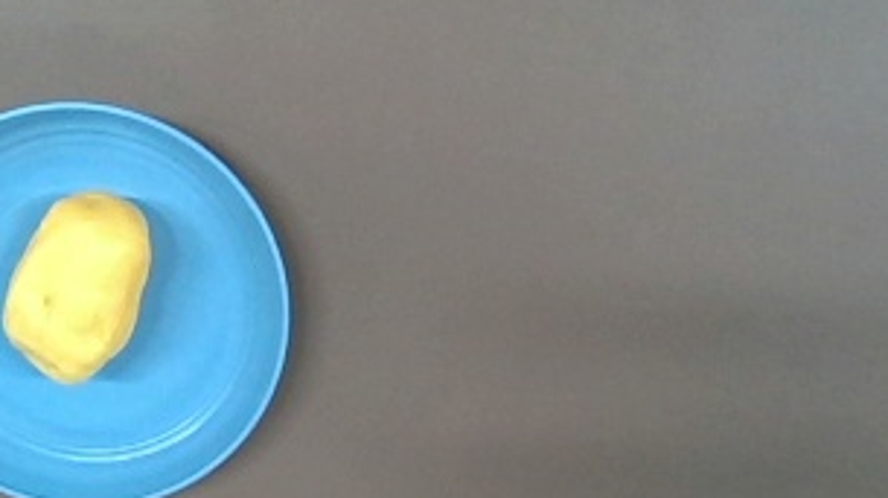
Can you estimate how long the potato at pixel column 77, row 289 is in millimeters? Digits only.
Answer: 86
In the real world, how wide is the potato at pixel column 77, row 289 in millimeters? Digits only.
Answer: 56
What is the distance between the camera and the plate at pixel column 135, row 435 in millimeters? Digits only.
Answer: 561
